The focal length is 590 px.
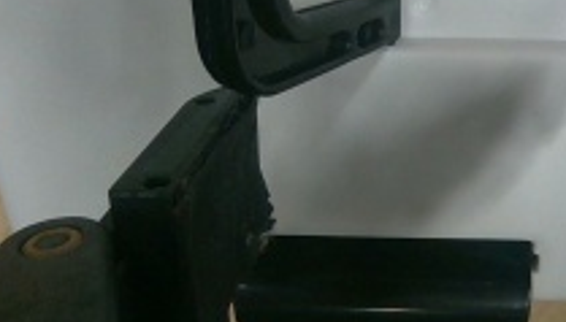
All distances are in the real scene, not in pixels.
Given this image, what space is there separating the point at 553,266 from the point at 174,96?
95 mm

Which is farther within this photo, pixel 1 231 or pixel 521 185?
pixel 1 231

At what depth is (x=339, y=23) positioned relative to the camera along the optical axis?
9.8 centimetres

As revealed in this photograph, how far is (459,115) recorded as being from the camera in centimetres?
12.2

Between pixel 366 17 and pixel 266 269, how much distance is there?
65 millimetres

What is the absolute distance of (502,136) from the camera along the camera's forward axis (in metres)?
0.12

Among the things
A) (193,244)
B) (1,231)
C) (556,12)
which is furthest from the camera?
(1,231)

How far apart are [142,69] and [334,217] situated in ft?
0.18

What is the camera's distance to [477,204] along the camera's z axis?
13.0cm

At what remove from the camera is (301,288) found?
13.8 cm

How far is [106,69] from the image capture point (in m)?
0.13

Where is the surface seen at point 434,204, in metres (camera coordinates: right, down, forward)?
(0.035, 0.010, 0.132)

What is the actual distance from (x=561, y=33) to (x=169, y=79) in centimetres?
8.4

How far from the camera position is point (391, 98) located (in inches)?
4.86

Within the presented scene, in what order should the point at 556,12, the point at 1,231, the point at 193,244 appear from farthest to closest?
the point at 1,231
the point at 556,12
the point at 193,244

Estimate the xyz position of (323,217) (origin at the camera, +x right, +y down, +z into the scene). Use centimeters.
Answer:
(1.0, 1.3, 13.8)

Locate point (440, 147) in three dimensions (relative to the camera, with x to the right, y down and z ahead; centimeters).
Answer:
(3.5, -0.3, 12.6)

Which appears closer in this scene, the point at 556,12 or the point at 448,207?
the point at 556,12

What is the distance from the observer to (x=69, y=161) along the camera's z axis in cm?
14.2

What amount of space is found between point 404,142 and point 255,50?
63 mm

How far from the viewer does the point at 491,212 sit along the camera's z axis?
0.13 m

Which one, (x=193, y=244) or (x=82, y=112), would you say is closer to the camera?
(x=193, y=244)

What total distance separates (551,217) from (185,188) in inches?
3.63
